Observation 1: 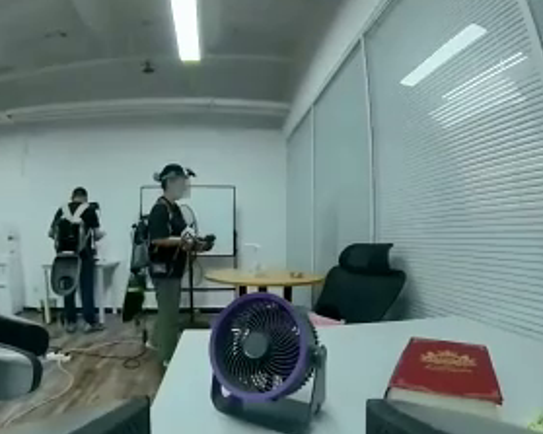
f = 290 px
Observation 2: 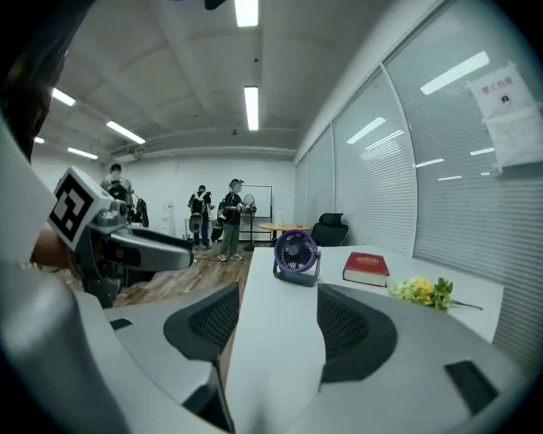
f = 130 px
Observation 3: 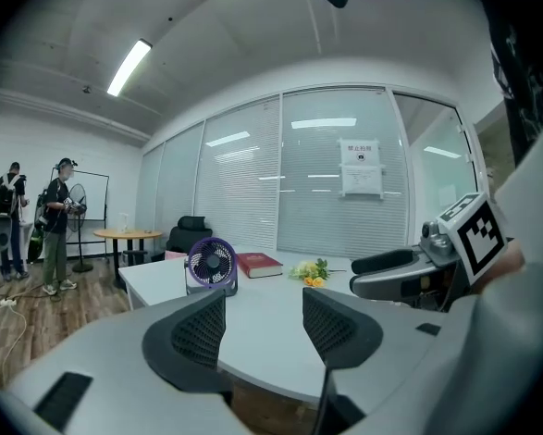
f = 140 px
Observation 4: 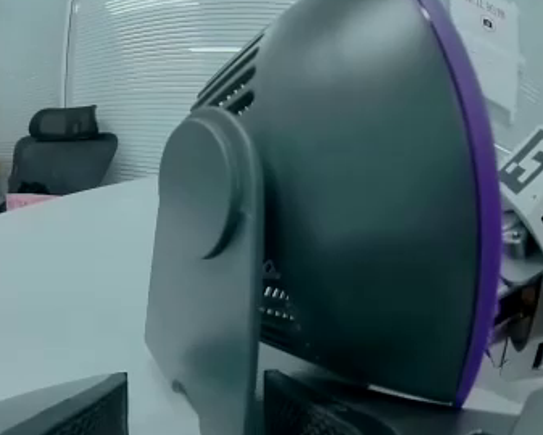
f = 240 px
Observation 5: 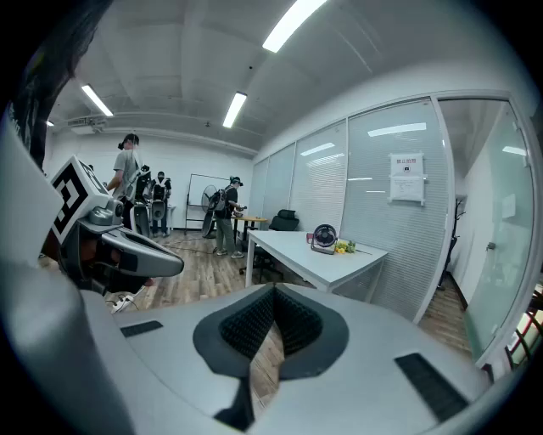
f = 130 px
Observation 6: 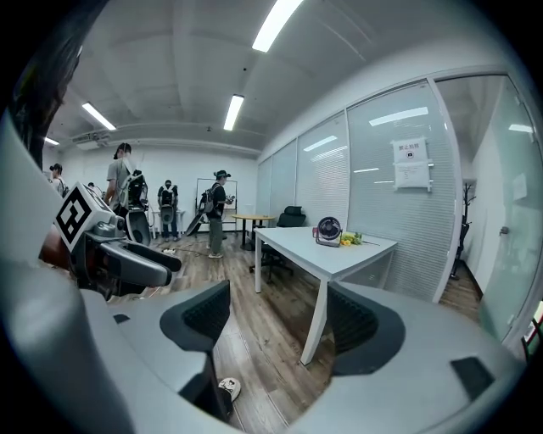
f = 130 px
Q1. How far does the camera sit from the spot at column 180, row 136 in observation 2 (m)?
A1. about 3.63 metres

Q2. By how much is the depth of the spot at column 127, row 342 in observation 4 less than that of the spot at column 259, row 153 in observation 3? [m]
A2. 1.21 metres

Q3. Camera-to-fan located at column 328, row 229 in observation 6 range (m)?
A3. about 0.82 metres

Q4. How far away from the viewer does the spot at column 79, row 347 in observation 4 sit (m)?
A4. about 0.10 metres

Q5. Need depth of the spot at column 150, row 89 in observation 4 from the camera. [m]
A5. about 0.89 metres

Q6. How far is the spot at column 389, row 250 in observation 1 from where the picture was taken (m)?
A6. about 1.53 metres

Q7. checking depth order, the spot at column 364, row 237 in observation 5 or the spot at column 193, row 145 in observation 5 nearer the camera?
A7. the spot at column 364, row 237 in observation 5

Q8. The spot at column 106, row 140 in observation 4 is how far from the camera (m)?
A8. about 0.86 metres

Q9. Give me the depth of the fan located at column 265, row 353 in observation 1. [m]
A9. about 0.37 metres

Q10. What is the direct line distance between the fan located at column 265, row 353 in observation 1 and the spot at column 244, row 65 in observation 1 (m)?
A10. about 4.20 metres

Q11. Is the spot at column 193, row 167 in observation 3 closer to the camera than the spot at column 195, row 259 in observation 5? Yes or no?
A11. yes

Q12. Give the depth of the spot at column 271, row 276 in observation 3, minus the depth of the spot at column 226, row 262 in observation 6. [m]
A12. -1.51 metres

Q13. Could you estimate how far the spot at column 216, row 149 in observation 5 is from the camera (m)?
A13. about 3.64 metres

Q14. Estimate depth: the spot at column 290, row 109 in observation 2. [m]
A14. about 2.86 metres

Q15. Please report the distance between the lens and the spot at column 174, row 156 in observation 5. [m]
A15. about 3.04 metres

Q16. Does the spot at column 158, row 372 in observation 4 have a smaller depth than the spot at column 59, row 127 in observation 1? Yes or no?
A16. yes

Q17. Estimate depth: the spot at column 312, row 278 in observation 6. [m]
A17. about 1.79 metres

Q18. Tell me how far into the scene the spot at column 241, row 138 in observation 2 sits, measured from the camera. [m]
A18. about 3.74 metres

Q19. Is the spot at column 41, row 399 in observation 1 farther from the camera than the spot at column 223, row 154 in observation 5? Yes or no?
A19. no

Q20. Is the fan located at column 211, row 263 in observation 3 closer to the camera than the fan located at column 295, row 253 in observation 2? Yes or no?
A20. yes

